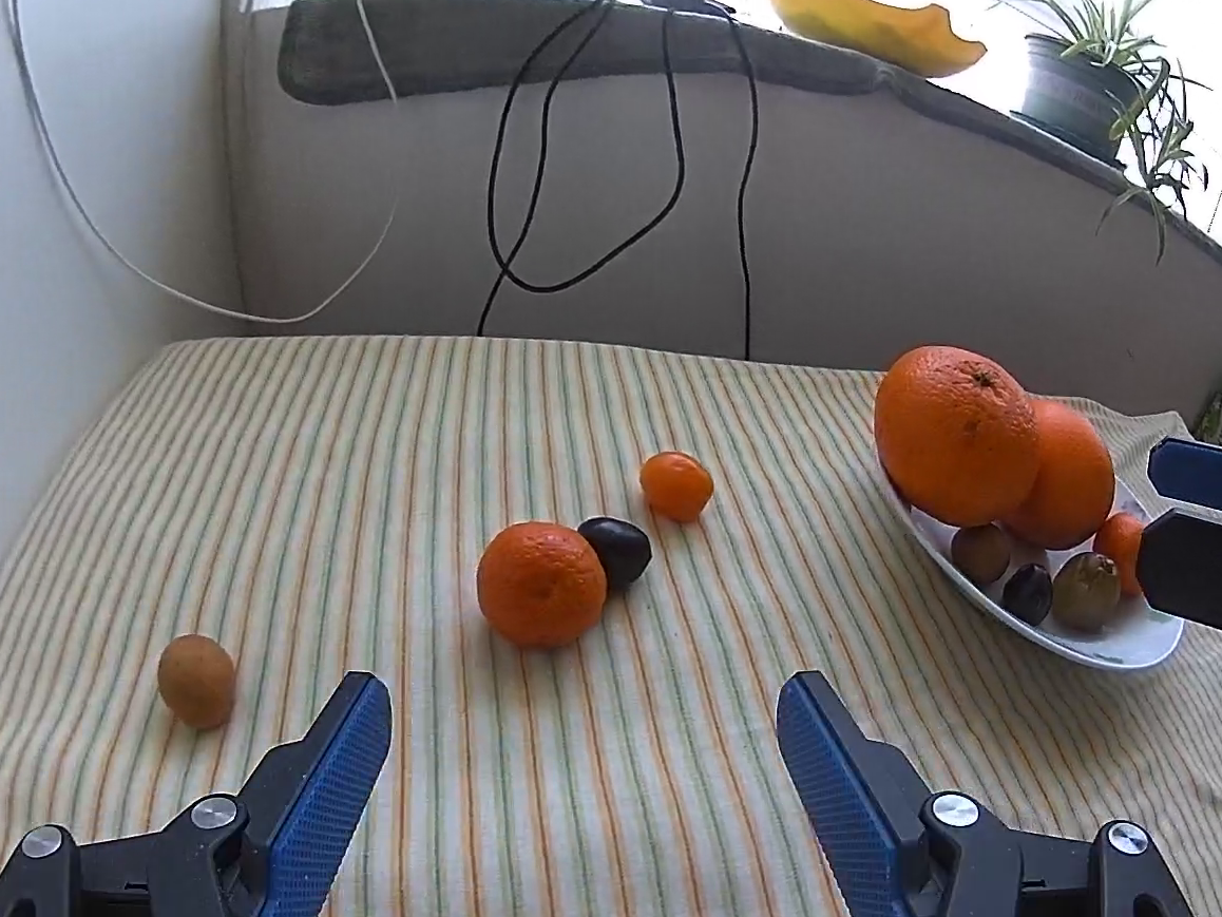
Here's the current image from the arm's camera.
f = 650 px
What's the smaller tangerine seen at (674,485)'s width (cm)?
Approximately 2.9 cm
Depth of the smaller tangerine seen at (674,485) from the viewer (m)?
Approximately 0.243 m
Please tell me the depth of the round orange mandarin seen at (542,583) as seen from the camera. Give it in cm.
Approximately 18.8 cm
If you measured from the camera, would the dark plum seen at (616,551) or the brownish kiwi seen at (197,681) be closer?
The brownish kiwi
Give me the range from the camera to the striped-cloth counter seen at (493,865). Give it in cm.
Approximately 14.7 cm
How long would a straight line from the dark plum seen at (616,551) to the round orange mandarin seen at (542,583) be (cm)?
Approximately 3.7 cm
